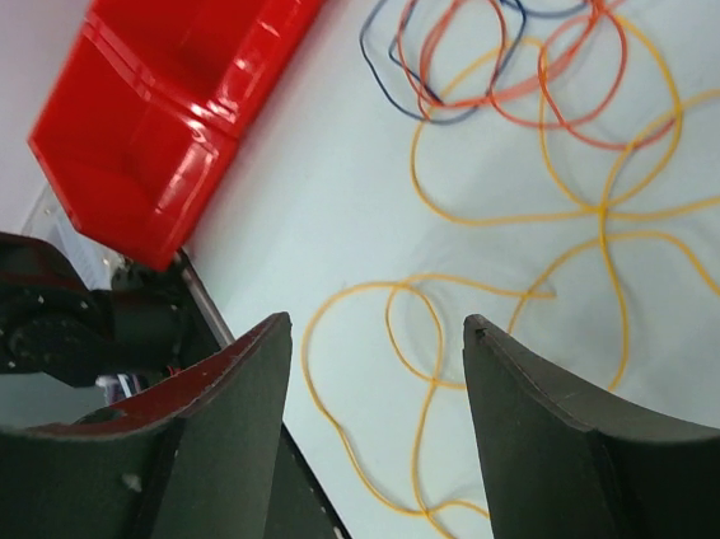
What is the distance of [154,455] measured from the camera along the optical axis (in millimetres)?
62

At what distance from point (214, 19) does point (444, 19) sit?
239 mm

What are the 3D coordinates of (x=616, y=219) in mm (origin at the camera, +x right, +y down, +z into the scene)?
(120, -23, 227)

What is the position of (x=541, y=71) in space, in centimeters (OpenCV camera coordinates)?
(9.6, -10.5, 25.8)

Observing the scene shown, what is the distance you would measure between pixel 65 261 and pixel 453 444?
0.916ft

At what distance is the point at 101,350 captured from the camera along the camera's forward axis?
12.85 inches

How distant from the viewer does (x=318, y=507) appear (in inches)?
11.87

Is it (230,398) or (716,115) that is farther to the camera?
(716,115)

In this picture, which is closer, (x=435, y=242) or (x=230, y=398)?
(x=230, y=398)

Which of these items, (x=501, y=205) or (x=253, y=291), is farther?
(x=253, y=291)

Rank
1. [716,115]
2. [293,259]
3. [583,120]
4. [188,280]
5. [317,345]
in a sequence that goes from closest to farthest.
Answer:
[716,115] → [583,120] → [317,345] → [293,259] → [188,280]

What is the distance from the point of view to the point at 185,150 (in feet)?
1.187

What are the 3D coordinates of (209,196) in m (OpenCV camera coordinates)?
(-0.119, -0.058, 0.397)

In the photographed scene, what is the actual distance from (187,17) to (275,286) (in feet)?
0.903

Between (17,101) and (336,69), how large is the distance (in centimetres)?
37.7

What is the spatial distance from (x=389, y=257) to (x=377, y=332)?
0.149 feet

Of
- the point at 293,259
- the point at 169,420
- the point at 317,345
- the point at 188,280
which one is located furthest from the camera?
the point at 188,280

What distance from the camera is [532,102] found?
259mm

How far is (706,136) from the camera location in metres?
0.210

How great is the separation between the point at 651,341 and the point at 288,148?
0.869 feet

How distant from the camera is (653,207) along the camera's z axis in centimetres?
21.9

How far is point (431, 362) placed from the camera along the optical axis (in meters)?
0.273

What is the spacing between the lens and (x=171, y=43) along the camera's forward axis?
45.2 cm
